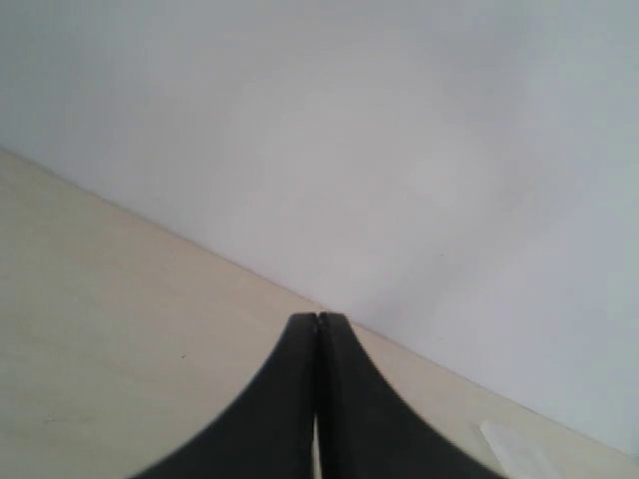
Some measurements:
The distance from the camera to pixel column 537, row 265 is 76.6cm.
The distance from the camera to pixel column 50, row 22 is 54.8cm.
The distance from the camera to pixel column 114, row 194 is 63.9cm.
